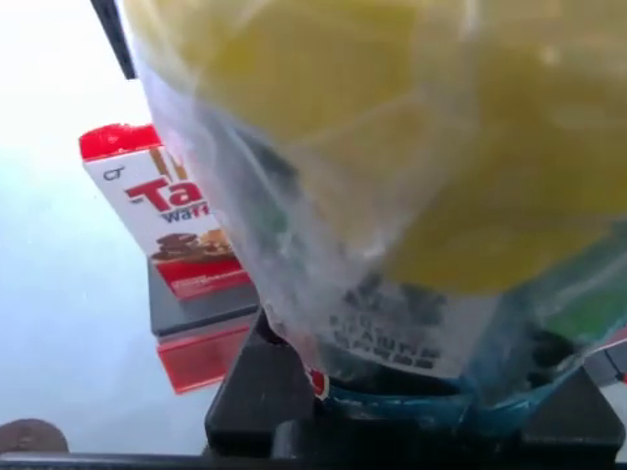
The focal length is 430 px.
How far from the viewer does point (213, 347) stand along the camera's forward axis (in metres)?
0.27

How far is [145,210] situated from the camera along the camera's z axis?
0.20m

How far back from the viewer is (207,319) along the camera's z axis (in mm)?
274

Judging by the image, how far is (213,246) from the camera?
9.49 inches

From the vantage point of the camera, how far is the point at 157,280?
0.942 feet
